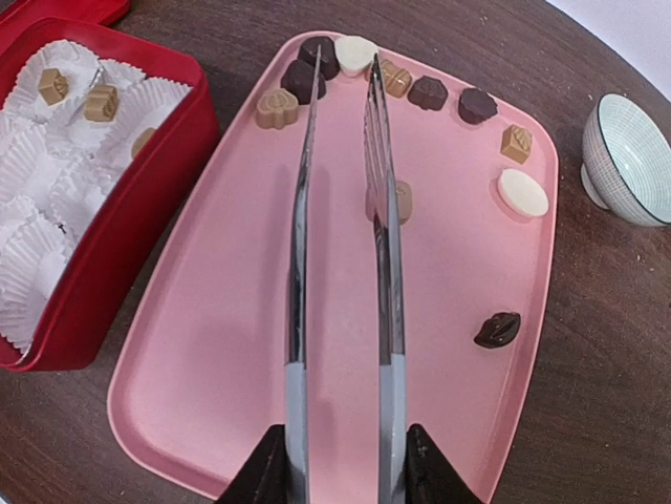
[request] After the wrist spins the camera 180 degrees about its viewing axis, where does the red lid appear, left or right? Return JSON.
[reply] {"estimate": "right"}
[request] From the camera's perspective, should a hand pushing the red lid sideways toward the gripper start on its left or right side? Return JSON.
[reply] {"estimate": "left"}
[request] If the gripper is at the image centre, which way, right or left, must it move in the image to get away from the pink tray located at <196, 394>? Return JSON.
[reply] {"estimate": "right"}
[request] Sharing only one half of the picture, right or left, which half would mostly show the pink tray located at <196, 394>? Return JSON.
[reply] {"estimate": "left"}
